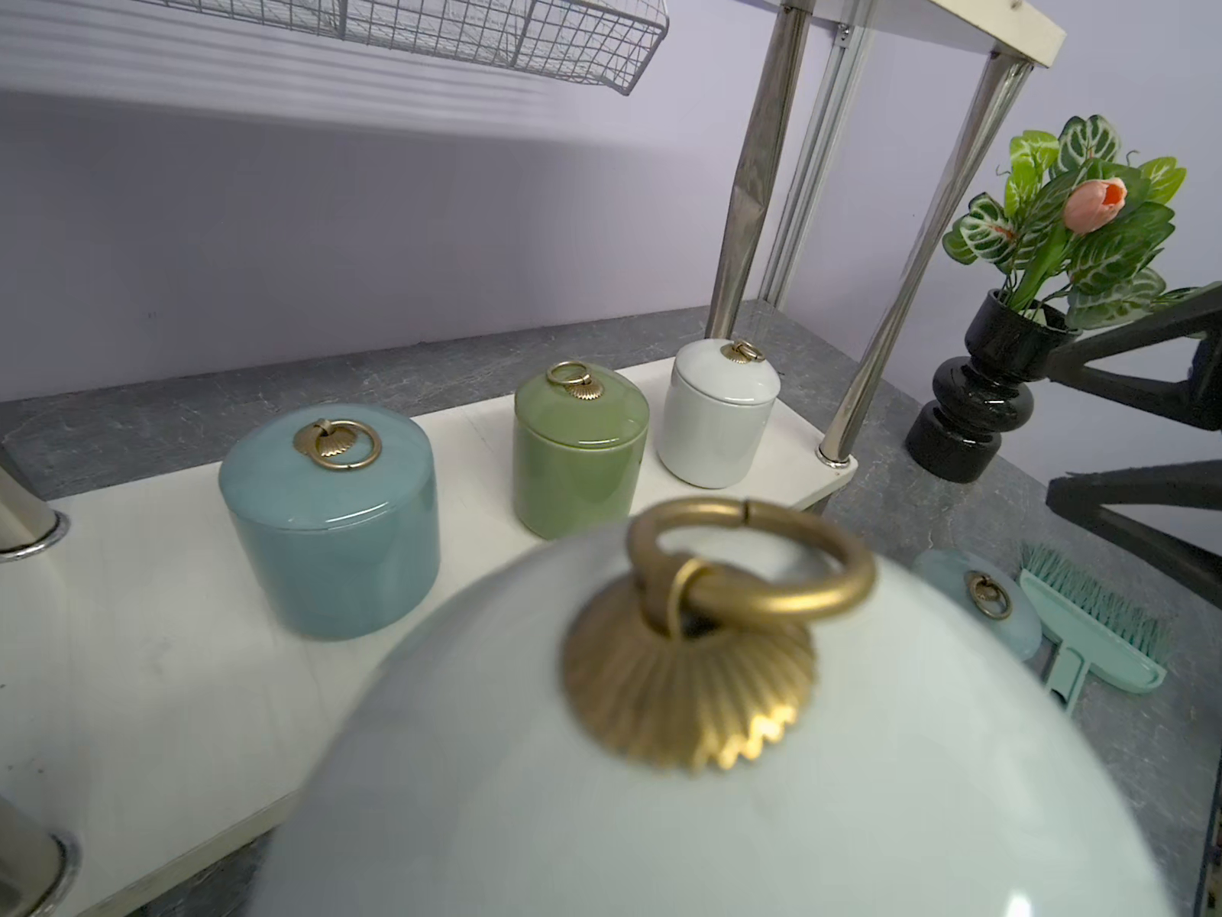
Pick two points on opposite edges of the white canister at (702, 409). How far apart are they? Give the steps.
True size ≈ 6.9 cm
Edge pixels: (665, 401), (766, 424)
Apparent size = √((766 - 665)² + (424 - 401)²) = 104 px
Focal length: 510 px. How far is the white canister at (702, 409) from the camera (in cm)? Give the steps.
Depth = focal length × true size / apparent size = 510 × 6.9 / 104 = 33.8 cm
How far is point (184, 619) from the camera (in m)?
0.230
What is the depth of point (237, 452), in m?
0.194
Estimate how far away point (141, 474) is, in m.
0.355
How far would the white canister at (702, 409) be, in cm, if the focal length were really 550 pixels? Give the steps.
Depth = focal length × true size / apparent size = 550 × 6.9 / 104 = 36.5 cm
